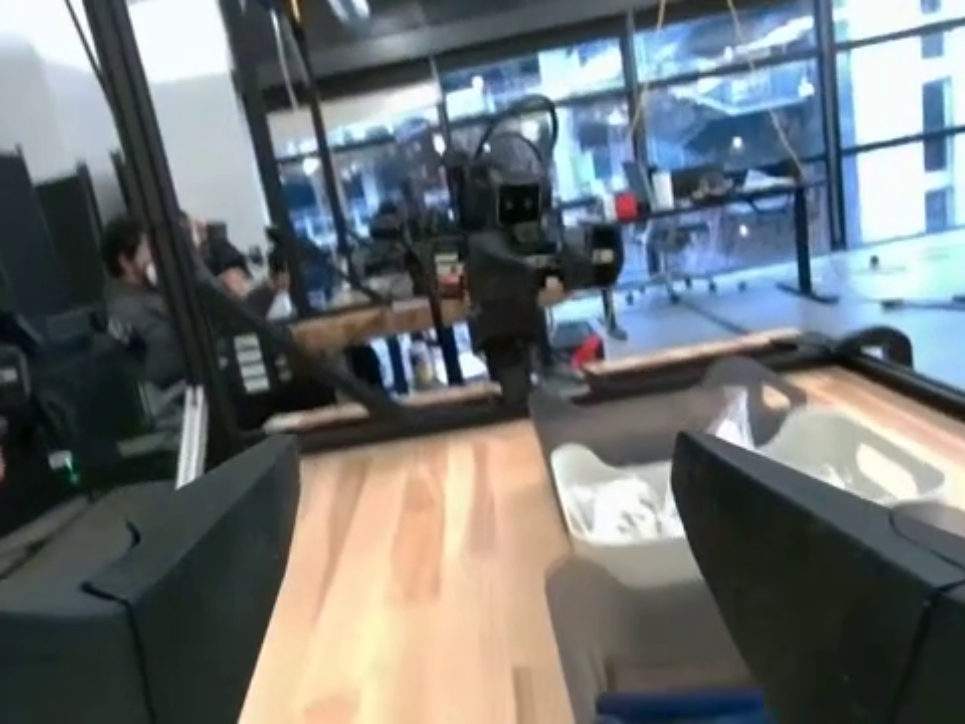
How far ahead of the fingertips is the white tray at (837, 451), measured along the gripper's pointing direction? 28.4 cm.
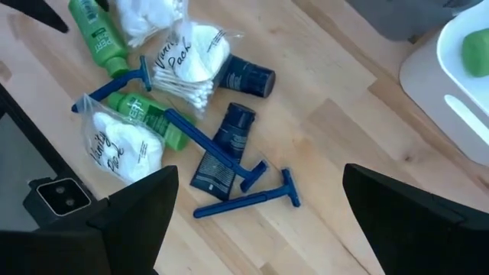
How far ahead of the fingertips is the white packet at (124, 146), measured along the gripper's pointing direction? 13.2 cm.
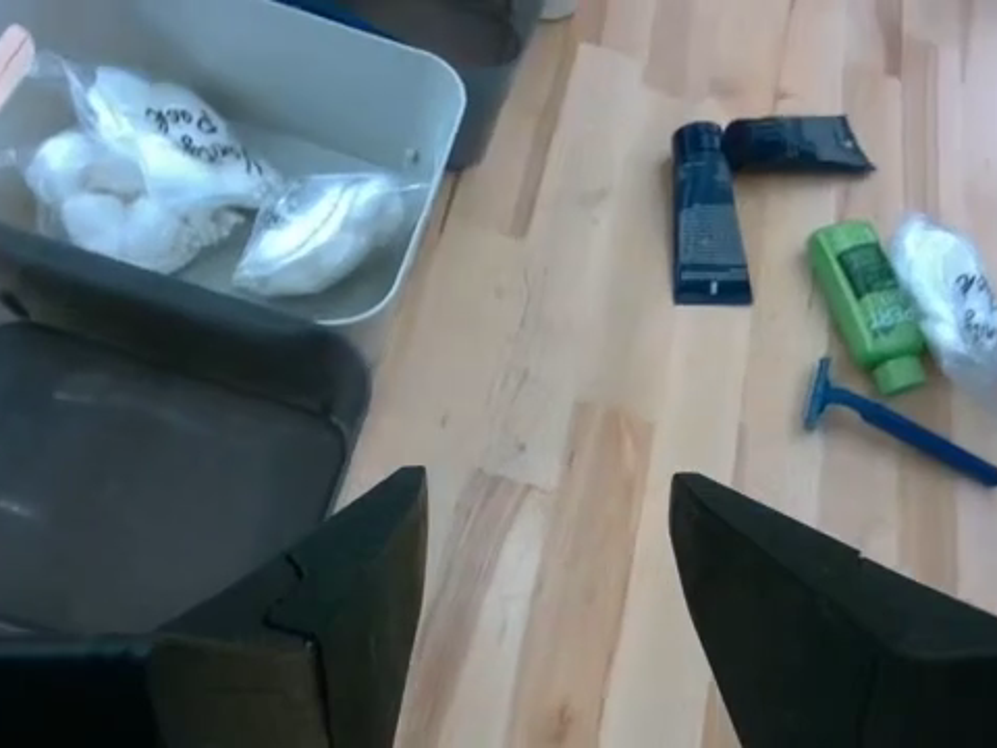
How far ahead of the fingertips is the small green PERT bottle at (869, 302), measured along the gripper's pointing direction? 25.4 cm.
